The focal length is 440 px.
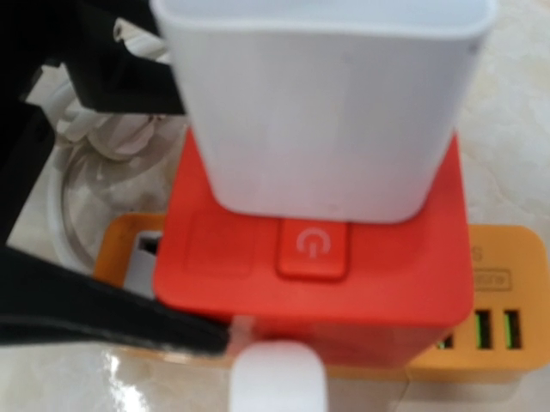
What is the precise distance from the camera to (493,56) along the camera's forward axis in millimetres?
213

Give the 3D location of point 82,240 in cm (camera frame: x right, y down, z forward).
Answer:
(-8.8, 1.6, 19.6)

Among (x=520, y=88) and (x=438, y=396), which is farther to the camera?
(x=520, y=88)

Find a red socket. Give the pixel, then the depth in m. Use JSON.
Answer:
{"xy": [387, 266], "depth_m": 0.074}

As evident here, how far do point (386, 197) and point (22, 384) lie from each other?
0.177 meters

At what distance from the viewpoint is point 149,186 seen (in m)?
0.205

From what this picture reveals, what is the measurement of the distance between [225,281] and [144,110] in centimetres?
7.8

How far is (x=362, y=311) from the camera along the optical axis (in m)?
0.072

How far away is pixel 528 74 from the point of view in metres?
0.205

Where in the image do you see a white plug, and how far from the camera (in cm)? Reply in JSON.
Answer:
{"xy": [326, 112], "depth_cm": 5.6}

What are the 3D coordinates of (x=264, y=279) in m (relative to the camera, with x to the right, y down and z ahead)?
(-0.001, 0.013, 0.076)

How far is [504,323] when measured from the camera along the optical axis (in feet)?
0.369

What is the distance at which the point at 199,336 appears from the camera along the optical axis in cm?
7.9

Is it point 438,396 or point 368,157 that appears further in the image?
point 438,396

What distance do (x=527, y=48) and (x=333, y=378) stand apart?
20.0cm

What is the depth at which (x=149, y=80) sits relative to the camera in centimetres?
13.0

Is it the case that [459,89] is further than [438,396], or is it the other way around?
[438,396]

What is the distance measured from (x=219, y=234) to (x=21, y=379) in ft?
0.491

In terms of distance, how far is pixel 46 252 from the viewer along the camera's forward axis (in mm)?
197
